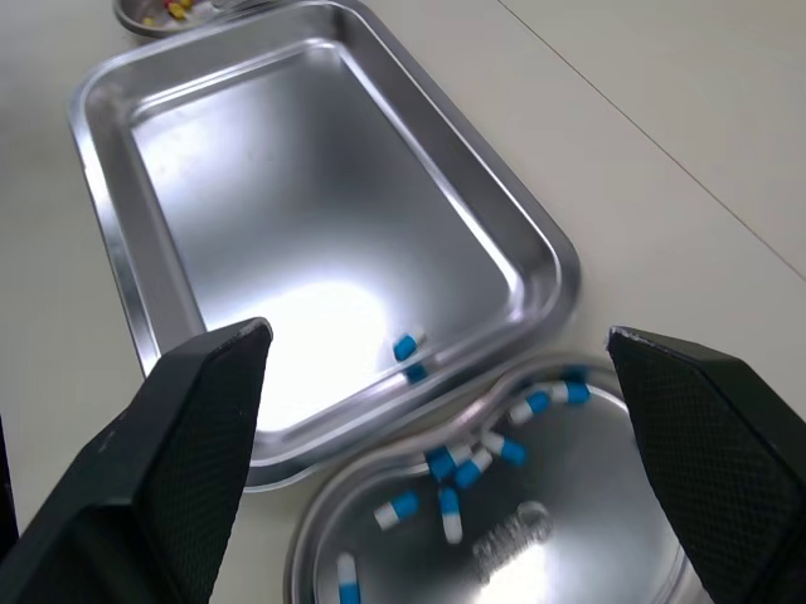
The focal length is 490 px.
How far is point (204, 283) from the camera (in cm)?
27.5
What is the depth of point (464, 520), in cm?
21.1
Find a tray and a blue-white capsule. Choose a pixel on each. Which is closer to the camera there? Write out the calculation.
Tray: pixel (283, 175), depth ≈ 30.9 cm
Blue-white capsule: pixel (404, 506), depth ≈ 20.9 cm
Comparison: 20.9 < 30.9
Closer to the camera: blue-white capsule
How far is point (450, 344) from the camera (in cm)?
25.4
